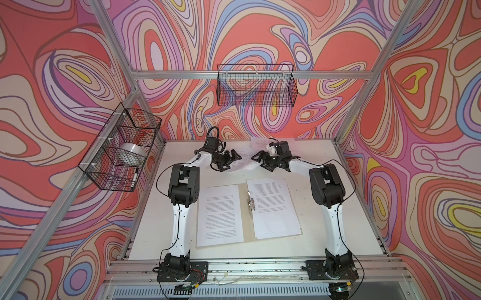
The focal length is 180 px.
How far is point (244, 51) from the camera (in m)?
0.867
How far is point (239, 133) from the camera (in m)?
1.245
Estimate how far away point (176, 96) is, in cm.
102.4
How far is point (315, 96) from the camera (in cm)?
104.5
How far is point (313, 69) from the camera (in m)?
0.934
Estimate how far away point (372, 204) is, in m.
0.962
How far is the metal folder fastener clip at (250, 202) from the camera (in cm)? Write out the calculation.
Physical span ~ 11.4 cm
Opposite edges: (249, 191), (252, 214)
Apparent span = sqrt((252 - 249)**2 + (214 - 191)**2) = 23 px
Depth = focal length * physical span / apparent span = 180 * 11.4 / 23 = 89.2 cm
